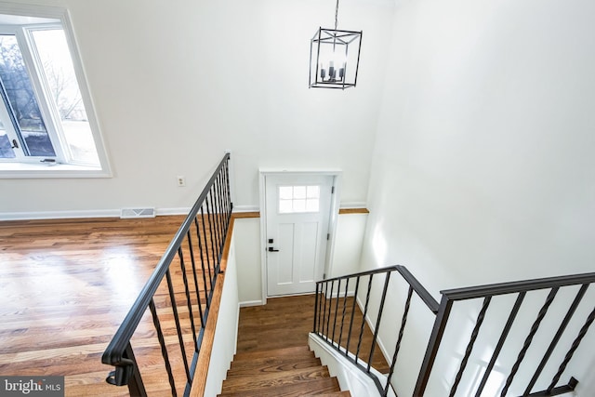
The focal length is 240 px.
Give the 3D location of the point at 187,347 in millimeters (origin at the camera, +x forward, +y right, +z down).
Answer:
(1393, -646, 872)

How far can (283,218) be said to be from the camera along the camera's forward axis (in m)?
3.43

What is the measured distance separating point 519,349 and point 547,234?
73 cm

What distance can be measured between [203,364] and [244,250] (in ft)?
6.93

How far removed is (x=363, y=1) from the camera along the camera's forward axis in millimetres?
2551

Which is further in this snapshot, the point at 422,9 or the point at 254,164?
the point at 254,164

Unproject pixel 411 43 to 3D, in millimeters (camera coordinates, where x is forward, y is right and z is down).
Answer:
(2410, 1155, -1575)

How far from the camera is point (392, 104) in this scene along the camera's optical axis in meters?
2.76

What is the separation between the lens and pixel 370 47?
2.76 metres

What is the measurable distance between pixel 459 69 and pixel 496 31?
31 centimetres

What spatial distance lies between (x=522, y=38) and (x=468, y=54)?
39 centimetres

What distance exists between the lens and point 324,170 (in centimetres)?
317

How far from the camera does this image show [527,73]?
4.63ft

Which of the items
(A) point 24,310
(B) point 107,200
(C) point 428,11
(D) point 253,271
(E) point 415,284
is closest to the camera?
(E) point 415,284

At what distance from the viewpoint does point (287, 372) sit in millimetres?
2312

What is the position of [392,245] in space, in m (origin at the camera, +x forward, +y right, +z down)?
(2.86, 1.15, 0.57)

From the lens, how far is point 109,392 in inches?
45.3

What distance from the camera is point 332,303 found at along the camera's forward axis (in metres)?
3.88

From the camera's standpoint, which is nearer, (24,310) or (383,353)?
(24,310)

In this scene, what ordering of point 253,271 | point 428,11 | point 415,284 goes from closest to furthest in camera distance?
point 415,284 → point 428,11 → point 253,271

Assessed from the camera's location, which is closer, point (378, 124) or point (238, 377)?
point (238, 377)

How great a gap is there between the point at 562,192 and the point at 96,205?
13.5 ft

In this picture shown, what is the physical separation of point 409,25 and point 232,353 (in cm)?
414
